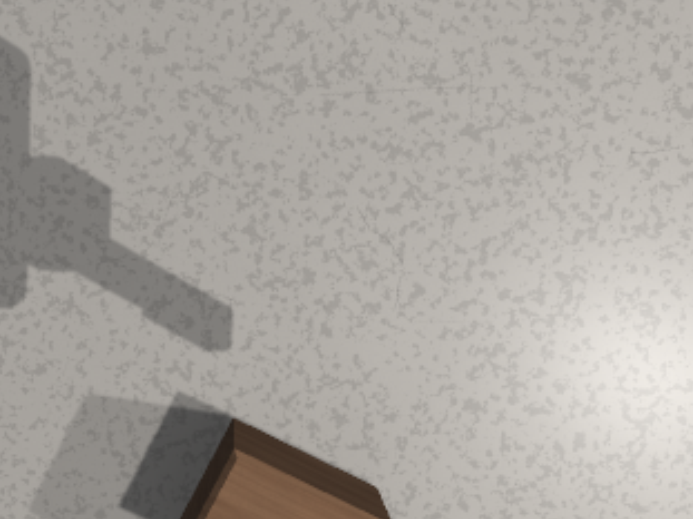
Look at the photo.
- what depth is the surface at (680, 257) at
- About 21.4cm.
- Depth to the surface at (96, 25), please.
- 18.7cm.
- Give me the range from the camera to the surface at (428, 437).
- Looks like 21.2cm.
- Please tell me the depth of the surface at (23, 299) as seen from the camera.
- It's about 19.3cm away.
- Say the depth of the surface at (172, 25).
- I'd say 19.0cm.
- Tell me the distance from the viewpoint to the surface at (313, 255).
- That's 20.2cm.
- Tell me how far into the scene the surface at (602, 41) sits, measured from the camera.
- Roughly 20.4cm.
